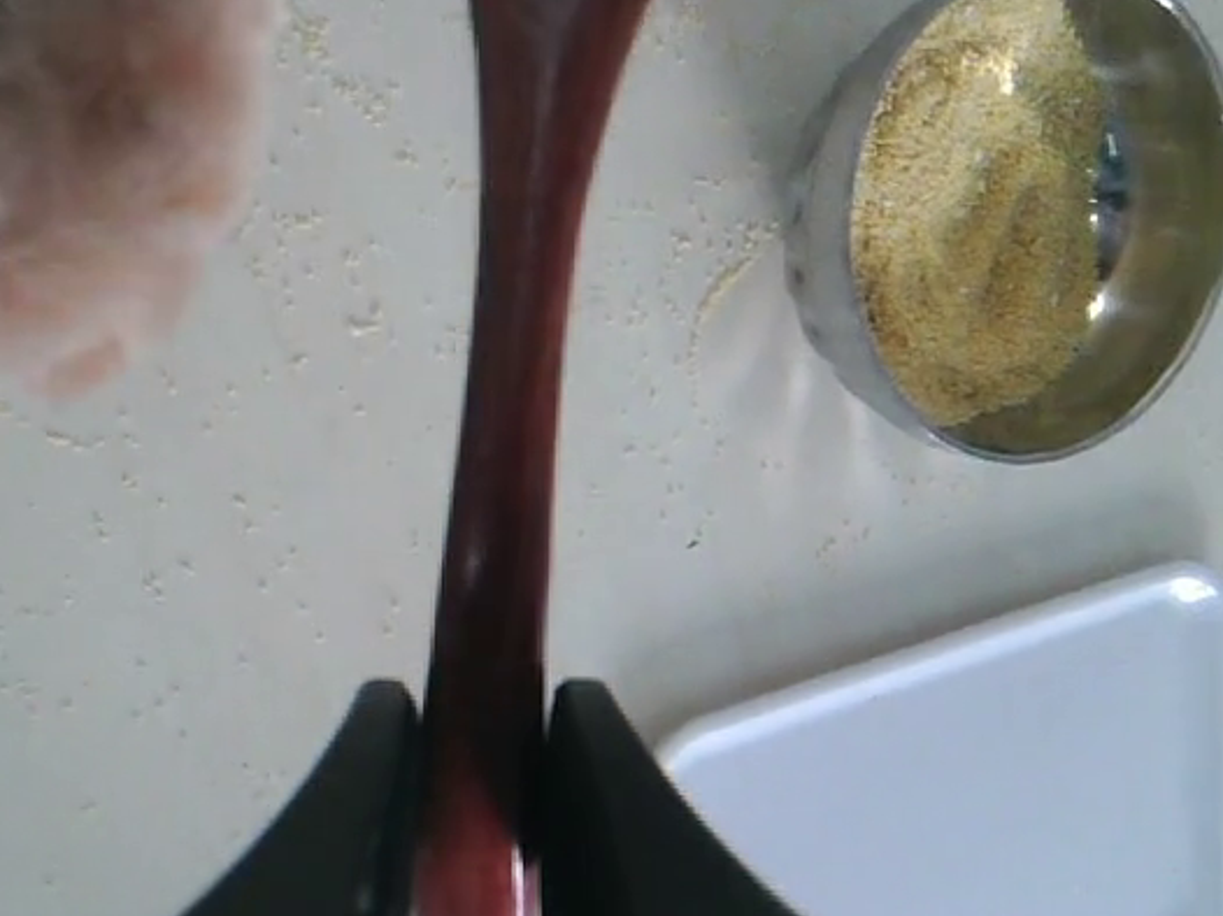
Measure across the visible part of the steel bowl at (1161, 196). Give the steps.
Physical size: about 13.5 cm
Edges: (874, 405), (1175, 3)
Apparent size = sqrt((1175 - 874)^2 + (405 - 3)^2) = 502 px
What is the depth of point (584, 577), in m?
0.364
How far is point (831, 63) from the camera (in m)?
0.363
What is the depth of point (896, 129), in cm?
30.7
